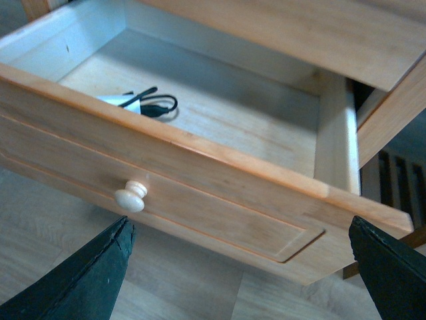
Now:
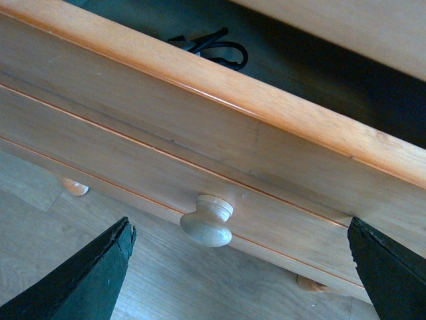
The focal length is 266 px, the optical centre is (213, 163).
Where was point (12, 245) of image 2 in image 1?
[44, 209]
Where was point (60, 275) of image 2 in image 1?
on the gripper
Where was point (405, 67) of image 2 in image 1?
[244, 36]
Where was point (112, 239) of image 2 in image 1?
on the gripper
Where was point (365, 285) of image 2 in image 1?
on the gripper
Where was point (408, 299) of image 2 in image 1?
on the gripper
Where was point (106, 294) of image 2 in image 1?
on the gripper
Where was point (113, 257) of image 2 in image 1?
on the gripper
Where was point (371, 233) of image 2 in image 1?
on the gripper
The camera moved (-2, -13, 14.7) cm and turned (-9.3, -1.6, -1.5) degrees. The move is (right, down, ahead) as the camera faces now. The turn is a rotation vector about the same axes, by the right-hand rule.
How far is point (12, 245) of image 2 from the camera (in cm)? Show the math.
In image 1: (44, 209)
Lens distortion: small
With the camera's turn undone = (44, 209) rotated by (9.3, 1.6, 1.5) degrees = (56, 161)
Shift in y = 161 − 245 = -84 px
Pixels from centre = 161 − 163 = -2 px
Depth = (focal length × move down − pixels from centre × move ahead) ÷ shift = (266 × (-13) − (-2) × 14.7) ÷ (-84) = (-3458 − (-29.4)) ÷ (-84) = -3428.6 ÷ (-84) = 40.8 cm
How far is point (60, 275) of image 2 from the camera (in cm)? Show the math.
In image 1: it moves with the camera, so can't triangulate
Depth by eye ≈ 6.9 cm
